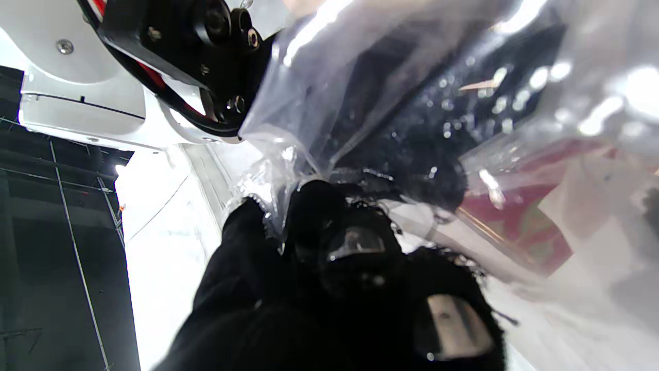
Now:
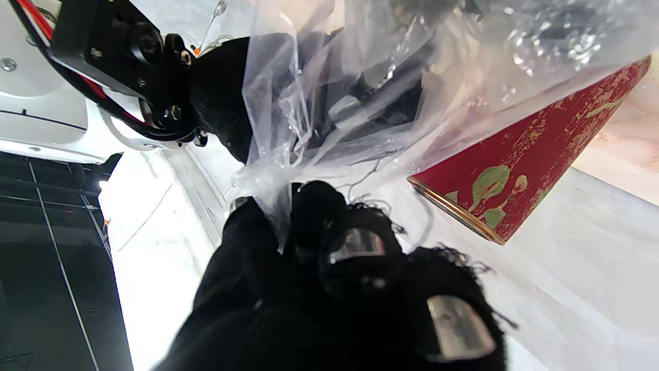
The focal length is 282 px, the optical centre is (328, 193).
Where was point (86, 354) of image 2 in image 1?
[92, 334]
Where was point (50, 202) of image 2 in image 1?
[68, 182]
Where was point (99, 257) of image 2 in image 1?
[111, 240]
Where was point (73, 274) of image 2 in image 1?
[85, 255]
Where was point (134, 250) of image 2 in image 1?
[146, 238]
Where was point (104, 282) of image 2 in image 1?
[114, 264]
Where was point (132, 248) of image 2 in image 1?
[144, 236]
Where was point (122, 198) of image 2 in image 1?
[138, 186]
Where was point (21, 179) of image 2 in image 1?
[41, 157]
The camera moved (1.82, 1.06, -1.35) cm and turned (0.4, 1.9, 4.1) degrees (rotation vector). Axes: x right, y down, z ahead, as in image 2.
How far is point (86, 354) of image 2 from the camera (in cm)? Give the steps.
Same point in image 1: (92, 334)
Lens distortion: small
With the camera's turn undone = (92, 334) rotated by (-0.4, -1.9, -4.1) degrees = (86, 358)
Disparity in y = 358 - 354 = 4 px, too small to triangulate
Depth ~ 192.3 cm
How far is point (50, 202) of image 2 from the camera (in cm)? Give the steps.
Same point in image 1: (68, 182)
Lens distortion: small
With the camera's turn undone = (68, 182) rotated by (-0.4, -1.9, -4.1) degrees = (50, 203)
Disparity in y = 203 - 202 = 1 px, too small to triangulate
Depth ~ 282.8 cm
